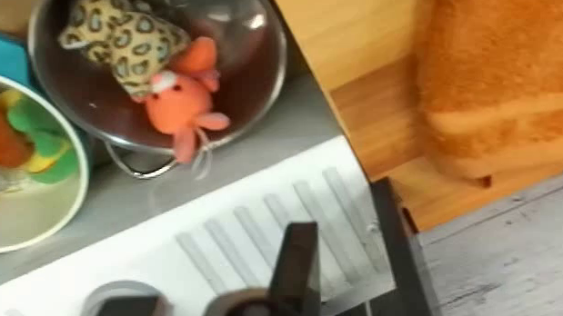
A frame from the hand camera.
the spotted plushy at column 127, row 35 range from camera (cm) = 38.4
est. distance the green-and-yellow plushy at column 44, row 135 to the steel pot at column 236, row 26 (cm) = 12.8
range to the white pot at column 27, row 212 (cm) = 43.9
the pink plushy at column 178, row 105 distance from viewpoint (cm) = 40.0
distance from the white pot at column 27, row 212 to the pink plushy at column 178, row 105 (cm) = 12.1
